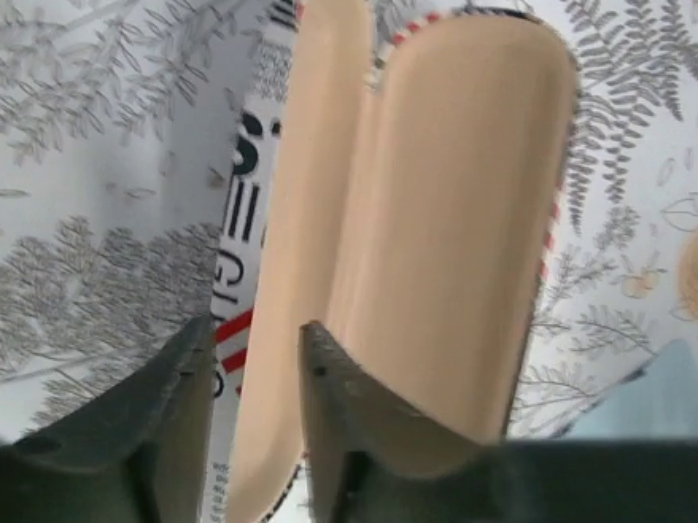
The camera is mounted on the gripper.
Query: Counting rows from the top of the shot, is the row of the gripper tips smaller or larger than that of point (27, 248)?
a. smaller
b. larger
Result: b
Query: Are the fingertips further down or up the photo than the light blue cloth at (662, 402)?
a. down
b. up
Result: b
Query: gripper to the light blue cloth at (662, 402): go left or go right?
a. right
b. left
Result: a
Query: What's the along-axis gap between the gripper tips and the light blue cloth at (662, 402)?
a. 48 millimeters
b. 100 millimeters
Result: a
